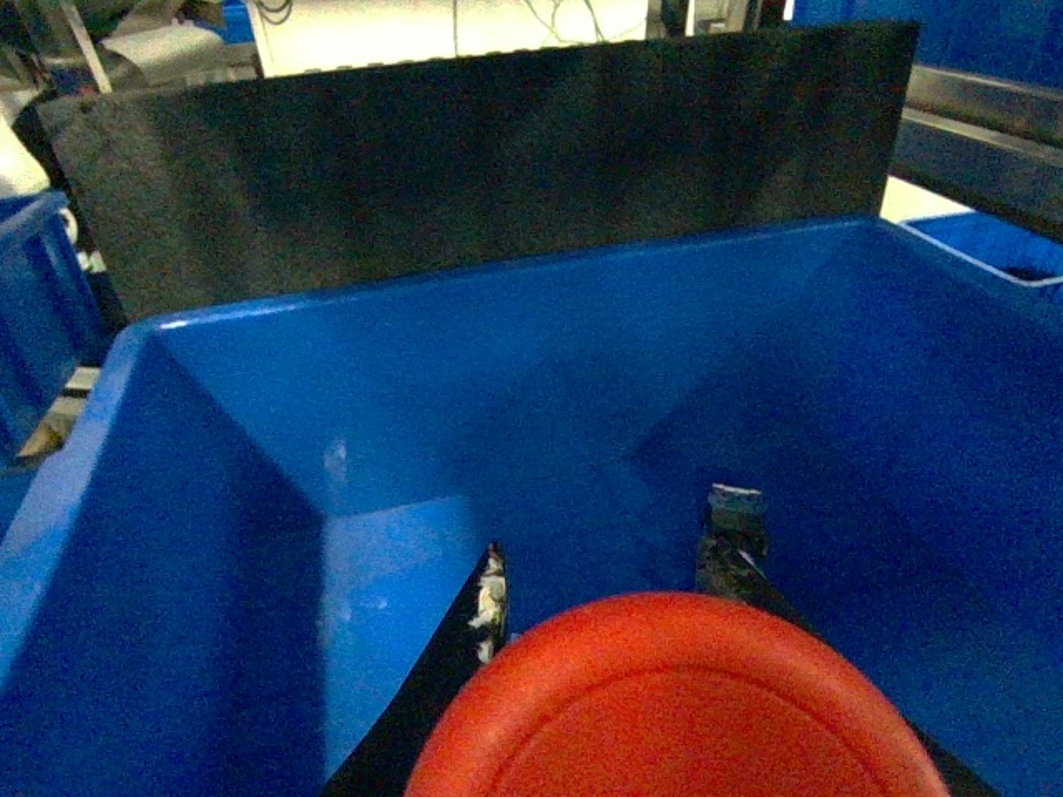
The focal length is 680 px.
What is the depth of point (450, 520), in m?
0.46
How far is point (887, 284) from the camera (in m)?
0.43
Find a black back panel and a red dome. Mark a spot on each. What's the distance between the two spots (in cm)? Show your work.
Black back panel: pixel (482, 158), depth: about 37.3 cm
Red dome: pixel (680, 696), depth: about 6.6 cm
Difference in the image plane: about 17.5 cm
Depth difference = 37.3 - 6.6 = 30.7 cm
Total distance = sqrt(difference in the image plane^2 + depth difference^2) = sqrt(17.5^2 + 30.7^2) = 35.3 cm
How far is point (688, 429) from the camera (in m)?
0.50
